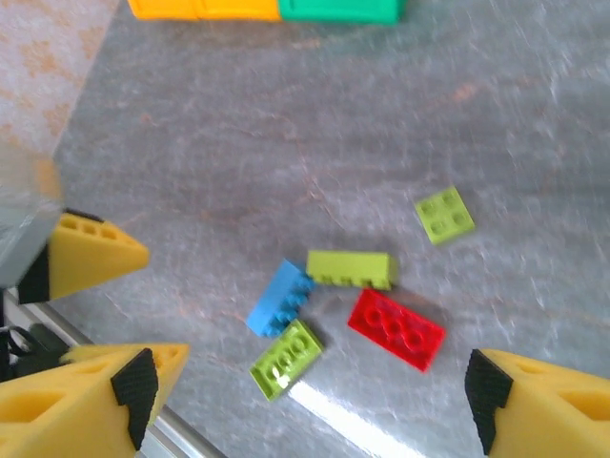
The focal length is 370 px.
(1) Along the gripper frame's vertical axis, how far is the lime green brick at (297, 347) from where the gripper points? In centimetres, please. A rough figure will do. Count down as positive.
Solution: 15
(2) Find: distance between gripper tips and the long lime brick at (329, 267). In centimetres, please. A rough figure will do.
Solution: 19
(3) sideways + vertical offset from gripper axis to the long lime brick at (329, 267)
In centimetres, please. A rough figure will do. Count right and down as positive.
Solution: [2, 8]
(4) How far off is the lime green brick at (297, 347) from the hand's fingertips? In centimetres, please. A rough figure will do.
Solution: 22
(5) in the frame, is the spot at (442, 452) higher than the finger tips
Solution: no
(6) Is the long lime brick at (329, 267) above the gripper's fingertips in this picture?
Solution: yes
